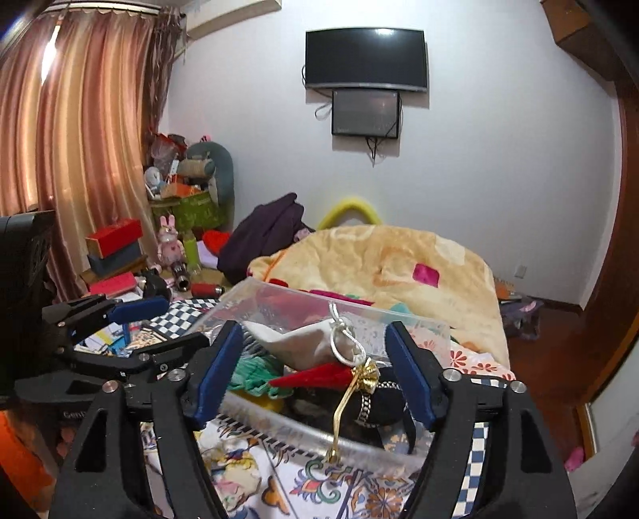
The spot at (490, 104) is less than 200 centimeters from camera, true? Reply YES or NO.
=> YES
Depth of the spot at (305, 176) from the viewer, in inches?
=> Its depth is about 60.9 inches.
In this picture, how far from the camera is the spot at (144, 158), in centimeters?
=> 151.7 centimeters from the camera.
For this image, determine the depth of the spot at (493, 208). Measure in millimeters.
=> It's about 1205 millimeters away.
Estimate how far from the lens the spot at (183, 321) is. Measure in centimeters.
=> Depth: 35.2 centimeters.
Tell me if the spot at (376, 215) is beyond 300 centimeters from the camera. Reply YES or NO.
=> NO
